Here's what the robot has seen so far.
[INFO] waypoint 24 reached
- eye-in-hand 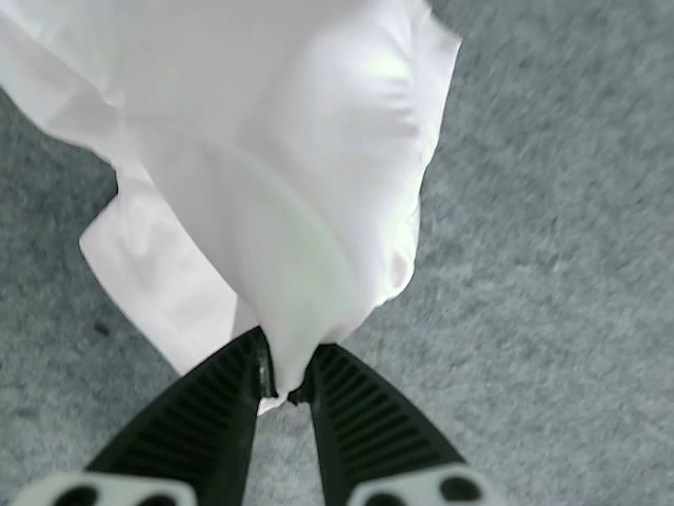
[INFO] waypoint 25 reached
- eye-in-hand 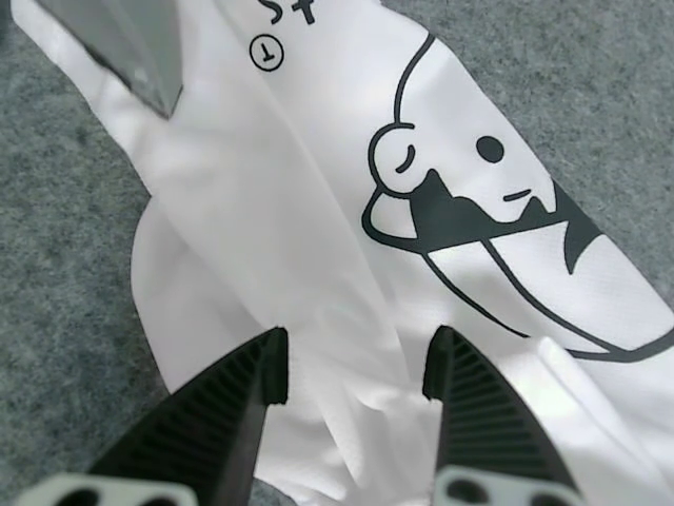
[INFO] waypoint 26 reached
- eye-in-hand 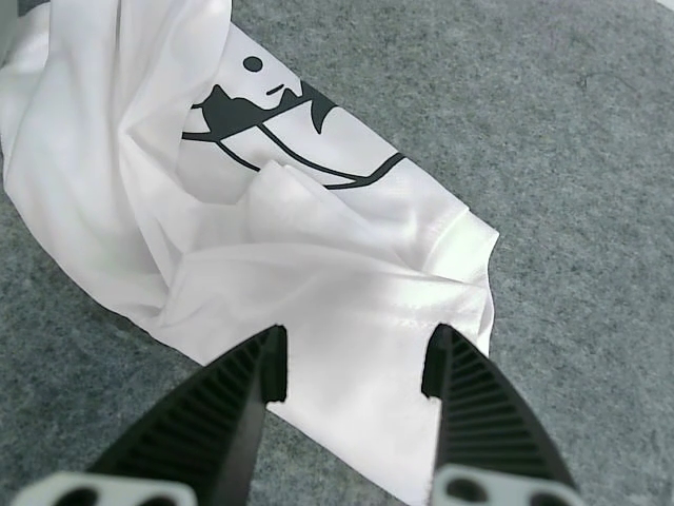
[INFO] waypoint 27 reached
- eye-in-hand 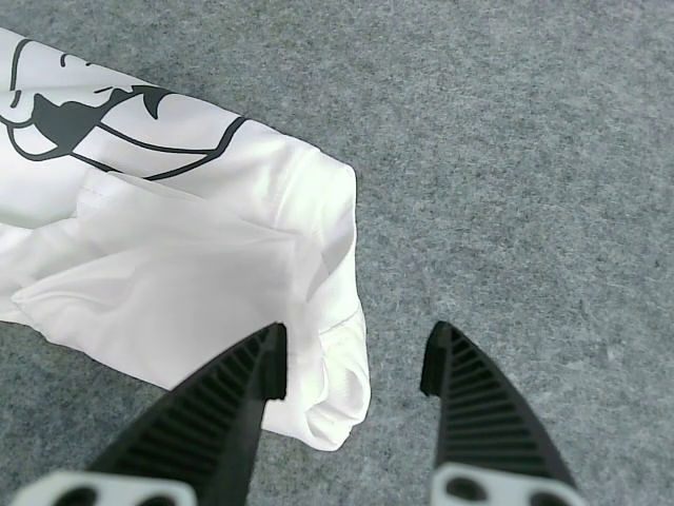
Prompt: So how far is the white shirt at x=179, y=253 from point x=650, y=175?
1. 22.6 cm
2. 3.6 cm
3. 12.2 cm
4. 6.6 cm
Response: 1

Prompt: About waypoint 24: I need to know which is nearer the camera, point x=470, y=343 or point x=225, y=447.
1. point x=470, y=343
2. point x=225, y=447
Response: 2

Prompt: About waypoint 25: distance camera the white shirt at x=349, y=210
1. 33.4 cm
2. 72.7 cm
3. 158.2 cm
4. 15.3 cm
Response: 4

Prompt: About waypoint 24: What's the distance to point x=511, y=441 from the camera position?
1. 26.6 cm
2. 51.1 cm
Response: 1

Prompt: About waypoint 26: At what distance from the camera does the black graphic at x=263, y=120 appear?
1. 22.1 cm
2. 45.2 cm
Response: 1

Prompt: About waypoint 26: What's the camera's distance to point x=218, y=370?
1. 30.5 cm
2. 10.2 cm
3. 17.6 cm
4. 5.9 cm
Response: 2

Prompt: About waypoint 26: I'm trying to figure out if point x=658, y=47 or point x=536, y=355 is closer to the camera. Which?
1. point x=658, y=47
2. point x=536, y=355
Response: 2

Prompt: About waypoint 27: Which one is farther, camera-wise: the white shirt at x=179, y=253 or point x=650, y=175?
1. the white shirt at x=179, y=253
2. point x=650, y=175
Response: 2

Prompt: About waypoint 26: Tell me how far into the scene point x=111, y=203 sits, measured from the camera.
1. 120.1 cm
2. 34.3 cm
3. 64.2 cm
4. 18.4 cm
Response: 4

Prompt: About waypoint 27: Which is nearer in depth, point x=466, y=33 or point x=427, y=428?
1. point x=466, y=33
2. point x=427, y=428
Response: 2

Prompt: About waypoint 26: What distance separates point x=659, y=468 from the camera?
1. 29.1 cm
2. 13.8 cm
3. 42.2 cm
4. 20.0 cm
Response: 4

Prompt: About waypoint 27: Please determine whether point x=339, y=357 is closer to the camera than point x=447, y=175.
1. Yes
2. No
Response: 1

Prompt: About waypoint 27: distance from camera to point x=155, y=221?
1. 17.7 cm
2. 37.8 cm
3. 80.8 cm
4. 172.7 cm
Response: 1

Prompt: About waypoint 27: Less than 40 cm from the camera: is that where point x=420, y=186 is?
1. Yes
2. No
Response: 1

